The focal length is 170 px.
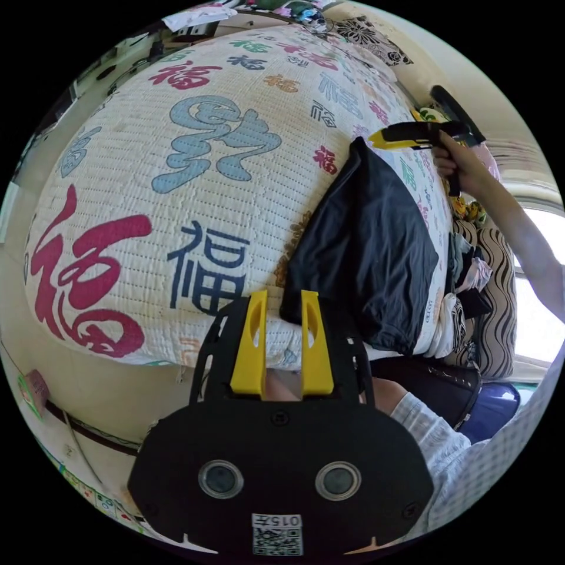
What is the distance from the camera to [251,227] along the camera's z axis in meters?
0.161

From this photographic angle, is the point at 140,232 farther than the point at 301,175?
No

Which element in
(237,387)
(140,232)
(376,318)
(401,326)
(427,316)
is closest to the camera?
(237,387)

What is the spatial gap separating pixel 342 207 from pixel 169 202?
0.710ft

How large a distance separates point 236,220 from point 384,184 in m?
0.265

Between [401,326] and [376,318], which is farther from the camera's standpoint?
[401,326]

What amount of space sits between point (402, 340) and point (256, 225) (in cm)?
40.5

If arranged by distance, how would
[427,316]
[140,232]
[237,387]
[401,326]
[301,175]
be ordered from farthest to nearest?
1. [427,316]
2. [401,326]
3. [301,175]
4. [140,232]
5. [237,387]

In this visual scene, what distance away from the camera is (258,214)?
163mm

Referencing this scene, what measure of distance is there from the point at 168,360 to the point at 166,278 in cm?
9.4

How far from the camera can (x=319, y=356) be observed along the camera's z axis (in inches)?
2.89

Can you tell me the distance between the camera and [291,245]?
0.186 meters

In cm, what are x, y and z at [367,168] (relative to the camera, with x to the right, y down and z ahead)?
(13.4, -19.4, 20.5)

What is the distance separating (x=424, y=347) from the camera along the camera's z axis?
1.722ft

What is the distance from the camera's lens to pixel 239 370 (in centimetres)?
6.7

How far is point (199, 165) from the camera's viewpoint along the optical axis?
13.0cm

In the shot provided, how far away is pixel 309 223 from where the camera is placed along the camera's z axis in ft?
0.634

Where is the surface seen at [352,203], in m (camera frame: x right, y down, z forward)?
(0.102, -0.129, 0.218)

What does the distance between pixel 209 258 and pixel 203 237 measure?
0.070ft

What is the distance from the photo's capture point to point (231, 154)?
142 mm

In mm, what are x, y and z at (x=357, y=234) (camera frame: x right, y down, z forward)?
(107, -79, 221)

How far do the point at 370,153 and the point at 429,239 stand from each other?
352 mm

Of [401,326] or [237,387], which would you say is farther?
[401,326]
